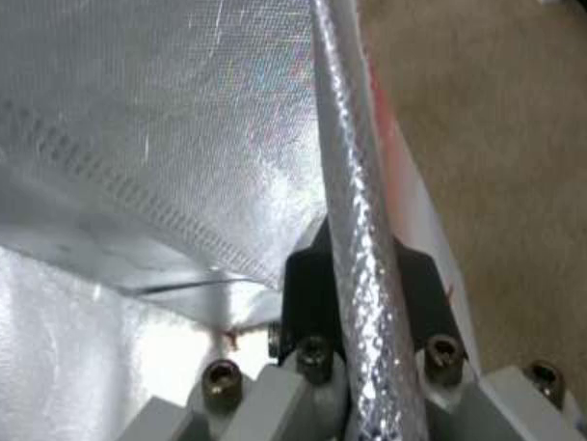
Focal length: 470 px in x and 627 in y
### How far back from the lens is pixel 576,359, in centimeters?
around 64.5 centimeters

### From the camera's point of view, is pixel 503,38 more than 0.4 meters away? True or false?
true

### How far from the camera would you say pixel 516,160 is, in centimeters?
around 84.6 centimeters

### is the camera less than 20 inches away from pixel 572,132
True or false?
false

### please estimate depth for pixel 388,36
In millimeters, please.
around 1061 millimeters

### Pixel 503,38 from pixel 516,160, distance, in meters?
around 0.289 meters

